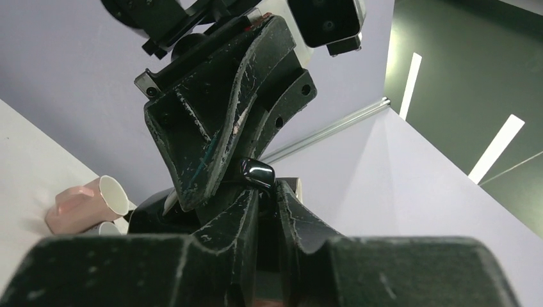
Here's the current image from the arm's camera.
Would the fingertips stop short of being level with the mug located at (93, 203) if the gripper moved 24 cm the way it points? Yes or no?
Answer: No
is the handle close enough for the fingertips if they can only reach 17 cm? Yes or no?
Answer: No
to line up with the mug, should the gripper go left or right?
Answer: Left
